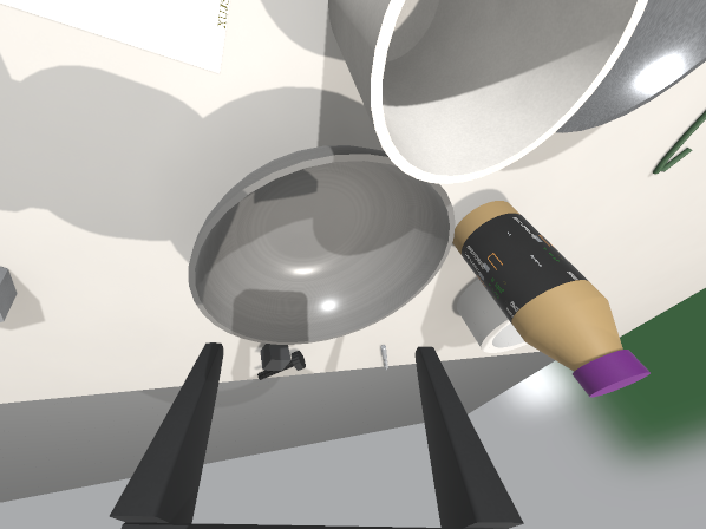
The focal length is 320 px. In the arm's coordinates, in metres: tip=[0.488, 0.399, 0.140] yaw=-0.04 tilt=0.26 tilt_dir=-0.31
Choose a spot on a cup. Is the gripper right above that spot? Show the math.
Cup: at (481, 45)
Where the gripper would land: (283, 212)
Offset right in the image ≈ 0.074 m
Offset up in the image ≈ 0.089 m
Image right, in the arm's axes = (cos(yaw), sin(yaw)) = (cos(-0.04), sin(-0.04)) = (0.999, -0.040)
Image up, in the arm's axes = (-sin(yaw), cos(yaw)) = (0.040, 0.999)
Move = offset right × image right + offset up × image up = 0.074 × (0.999, -0.040) + 0.089 × (0.040, 0.999) = (0.077, 0.086) m
Goal = tip + move = (0.488, 0.399) + (0.077, 0.086) = (0.565, 0.485) m
Distance to move = √(0.077² + 0.086²) = 0.115 m
Lined up (within 0.02 m)? 0.115 ≥ 0.02, so no
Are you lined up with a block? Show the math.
Block: at (274, 357)
Where the gripper would land: (283, 212)
Offset right in the image ≈ -0.023 m
Offset up in the image ≈ -0.154 m
Image right, in the arm's axes = (cos(yaw), sin(yaw)) = (cos(-0.04), sin(-0.04)) = (0.999, -0.040)
Image up, in the arm's axes = (-sin(yaw), cos(yaw)) = (0.040, 0.999)
Move = offset right × image right + offset up × image up = -0.023 × (0.999, -0.040) + (-0.154) × (0.040, 0.999) = (-0.029, -0.153) m
Goal = tip + move = (0.488, 0.399) + (-0.029, -0.153) = (0.459, 0.246) m
Distance to move = √((-0.029)² + (-0.153)²) = 0.156 m
Lined up (within 0.02 m)? 0.156 ≥ 0.02, so no
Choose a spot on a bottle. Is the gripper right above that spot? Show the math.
Bottle: at (546, 298)
Where the gripper would land: (283, 212)
Offset right in the image ≈ 0.139 m
Offset up in the image ≈ -0.027 m
Image right, in the arm's axes = (cos(yaw), sin(yaw)) = (cos(-0.04), sin(-0.04)) = (0.999, -0.040)
Image up, in the arm's axes = (-sin(yaw), cos(yaw)) = (0.040, 0.999)
Move = offset right × image right + offset up × image up = 0.139 × (0.999, -0.040) + (-0.027) × (0.040, 0.999) = (0.138, -0.033) m
Goal = tip + move = (0.488, 0.399) + (0.138, -0.033) = (0.626, 0.366) m
Distance to move = √(0.138² + (-0.033)²) = 0.142 m
Lined up (within 0.02 m)? 0.142 ≥ 0.02, so no
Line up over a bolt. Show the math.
Bolt: at (295, 363)
Where the gripper would land: (283, 212)
Offset right in the image ≈ -0.004 m
Offset up in the image ≈ -0.182 m
Image right, in the arm's axes = (cos(yaw), sin(yaw)) = (cos(-0.04), sin(-0.04)) = (0.999, -0.040)
Image up, in the arm's axes = (-sin(yaw), cos(yaw)) = (0.040, 0.999)
Move = offset right × image right + offset up × image up = -0.004 × (0.999, -0.040) + (-0.182) × (0.040, 0.999) = (-0.011, -0.182) m
Goal = tip + move = (0.488, 0.399) + (-0.011, -0.182) = (0.477, 0.217) m
Distance to move = √((-0.011)² + (-0.182)²) = 0.182 m
Lined up before moving (within 0.02 m)? 0.182 ≥ 0.02, so no
